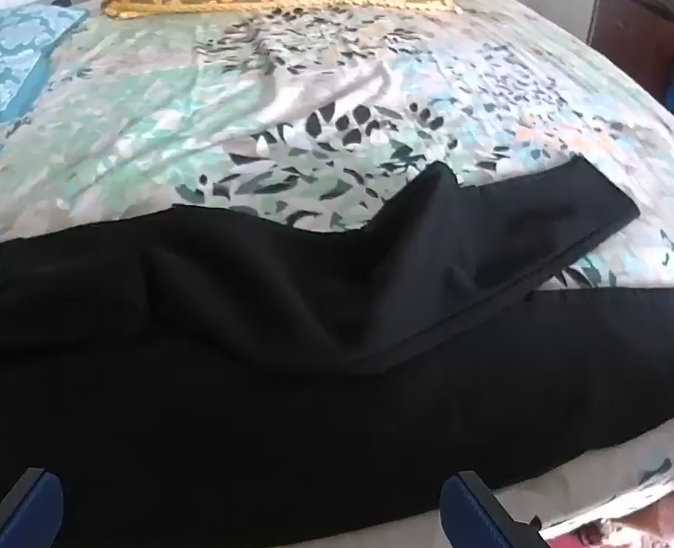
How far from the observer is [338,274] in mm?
411

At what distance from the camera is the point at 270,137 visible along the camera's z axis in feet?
2.053

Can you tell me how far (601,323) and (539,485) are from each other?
188 mm

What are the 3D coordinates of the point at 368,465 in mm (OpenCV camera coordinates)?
(26, 135, 305)

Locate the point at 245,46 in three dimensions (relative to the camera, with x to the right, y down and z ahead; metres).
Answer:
(-0.175, -0.506, 0.902)

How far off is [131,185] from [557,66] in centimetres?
92.5

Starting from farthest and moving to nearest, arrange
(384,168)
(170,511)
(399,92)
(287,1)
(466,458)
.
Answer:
(287,1) > (399,92) > (384,168) > (466,458) > (170,511)

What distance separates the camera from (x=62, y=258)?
17.15 inches

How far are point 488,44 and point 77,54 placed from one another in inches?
39.11

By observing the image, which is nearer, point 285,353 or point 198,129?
point 285,353

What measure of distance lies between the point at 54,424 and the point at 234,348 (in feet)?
0.545

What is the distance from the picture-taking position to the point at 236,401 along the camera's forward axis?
33.3cm

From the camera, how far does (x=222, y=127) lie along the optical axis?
646 mm

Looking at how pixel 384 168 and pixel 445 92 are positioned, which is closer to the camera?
pixel 384 168

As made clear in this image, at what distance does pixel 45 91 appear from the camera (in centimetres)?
79.5

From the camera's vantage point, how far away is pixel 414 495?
0.293 meters

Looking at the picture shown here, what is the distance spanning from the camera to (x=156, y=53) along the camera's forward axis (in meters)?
0.893

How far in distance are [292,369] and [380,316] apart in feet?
0.261

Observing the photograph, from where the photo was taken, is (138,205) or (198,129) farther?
(198,129)

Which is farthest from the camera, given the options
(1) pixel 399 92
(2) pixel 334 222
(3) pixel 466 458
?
(1) pixel 399 92

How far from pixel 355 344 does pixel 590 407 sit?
0.219 m

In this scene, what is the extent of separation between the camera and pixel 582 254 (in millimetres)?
477

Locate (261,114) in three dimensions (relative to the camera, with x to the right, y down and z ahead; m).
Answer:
(-0.107, -0.246, 0.665)
